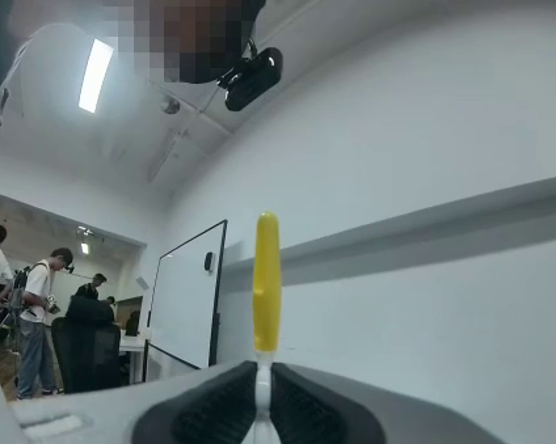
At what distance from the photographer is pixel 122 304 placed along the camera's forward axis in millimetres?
4567

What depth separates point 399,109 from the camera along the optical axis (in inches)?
38.55

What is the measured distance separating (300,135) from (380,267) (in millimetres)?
1083

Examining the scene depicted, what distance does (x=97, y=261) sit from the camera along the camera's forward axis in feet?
17.509

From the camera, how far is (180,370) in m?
1.541

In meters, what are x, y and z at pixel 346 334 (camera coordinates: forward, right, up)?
(0.805, 0.333, -0.513)

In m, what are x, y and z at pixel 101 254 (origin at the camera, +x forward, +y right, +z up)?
(5.532, -6.286, -0.872)

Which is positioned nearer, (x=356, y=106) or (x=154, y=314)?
(x=356, y=106)

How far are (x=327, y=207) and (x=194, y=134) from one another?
7.746 ft

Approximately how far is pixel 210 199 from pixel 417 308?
202.6cm

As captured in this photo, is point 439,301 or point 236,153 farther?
point 236,153

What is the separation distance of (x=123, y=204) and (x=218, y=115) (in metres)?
2.134

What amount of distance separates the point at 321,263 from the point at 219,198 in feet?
4.259

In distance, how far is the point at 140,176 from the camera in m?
3.244

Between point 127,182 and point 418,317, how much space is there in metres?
4.126

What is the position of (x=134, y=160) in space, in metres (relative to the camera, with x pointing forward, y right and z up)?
(3.051, -2.485, 1.199)

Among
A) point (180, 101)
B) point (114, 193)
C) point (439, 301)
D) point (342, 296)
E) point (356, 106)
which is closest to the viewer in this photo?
point (439, 301)

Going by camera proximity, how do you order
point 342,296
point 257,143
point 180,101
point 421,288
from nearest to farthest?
1. point 421,288
2. point 342,296
3. point 257,143
4. point 180,101

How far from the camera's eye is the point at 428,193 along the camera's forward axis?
716 mm

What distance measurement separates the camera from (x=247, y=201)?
157.3 cm

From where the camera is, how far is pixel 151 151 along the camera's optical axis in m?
2.935

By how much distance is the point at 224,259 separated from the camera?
145.3 centimetres

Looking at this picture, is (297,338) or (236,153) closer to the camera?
(297,338)
